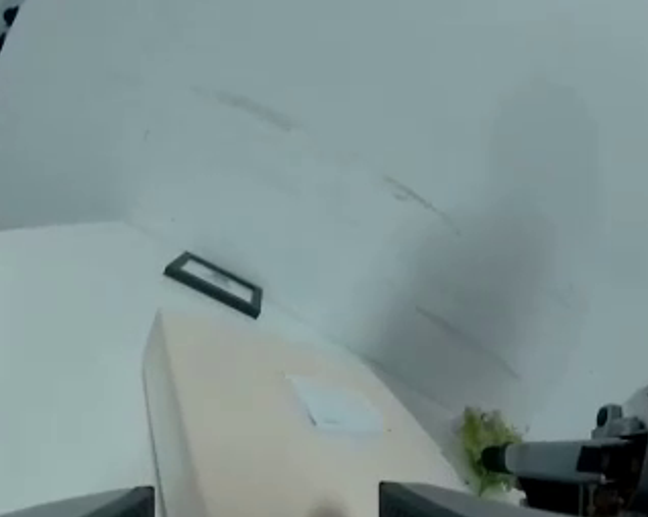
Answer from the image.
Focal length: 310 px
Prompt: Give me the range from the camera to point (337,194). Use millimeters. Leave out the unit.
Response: 541

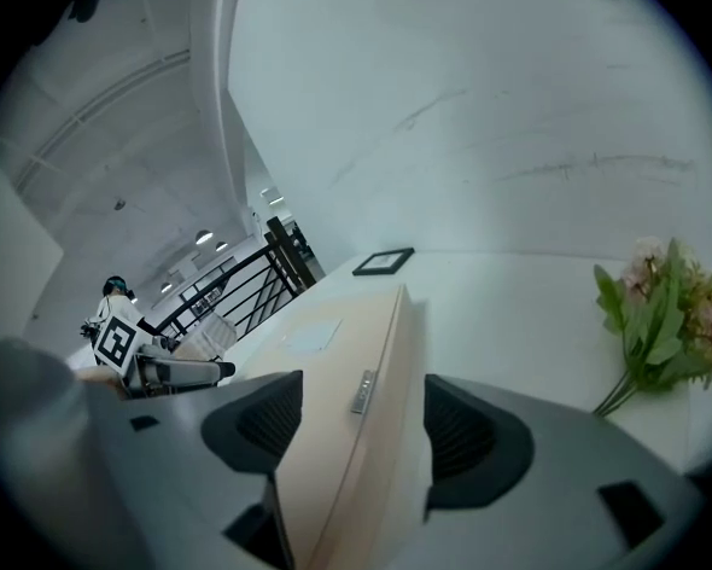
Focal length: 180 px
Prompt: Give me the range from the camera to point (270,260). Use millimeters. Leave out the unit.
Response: 2318

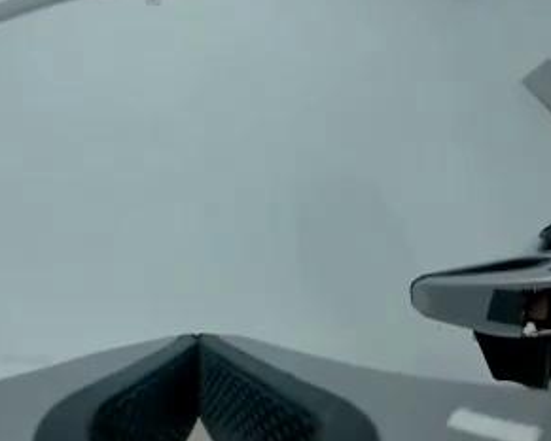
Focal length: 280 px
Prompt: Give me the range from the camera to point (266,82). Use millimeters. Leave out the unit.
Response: 656

